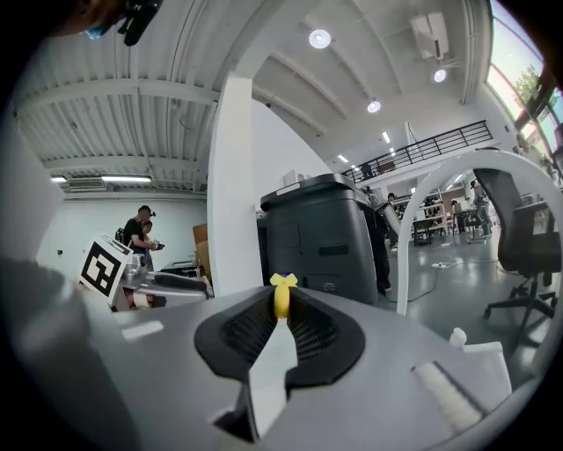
**What's the camera depth reading for the yellow handle at (281,302)? I need it in feet. Just the number.**
0.3

**how far behind the spot at pixel (247,304), depth-wise, is the spot at pixel (282,125)? I need it in feet. Just the number.**
7.8

**What's the distance from my viewpoint to the spot at pixel (338,116)? I need it in feet. Just the number.**
14.5

**Which one's nearer, the spot at pixel (306,321) or the spot at pixel (361,136)?**
spot at pixel (306,321)

**At what distance from the camera does the spot at pixel (347,187) appear? I need it in feet. Just the number.**
1.8

